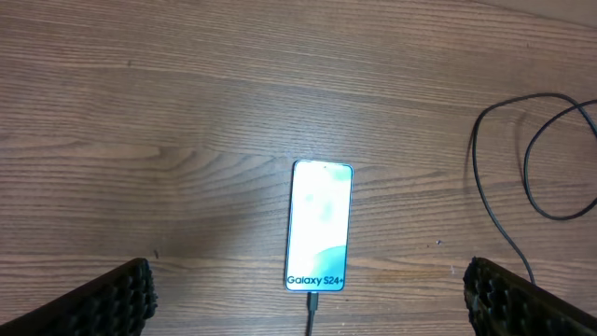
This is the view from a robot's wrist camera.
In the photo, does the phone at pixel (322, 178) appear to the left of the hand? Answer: no
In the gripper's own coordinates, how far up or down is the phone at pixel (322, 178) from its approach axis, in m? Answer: down: 0.104 m
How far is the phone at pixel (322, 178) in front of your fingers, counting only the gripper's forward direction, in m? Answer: 0.260 m
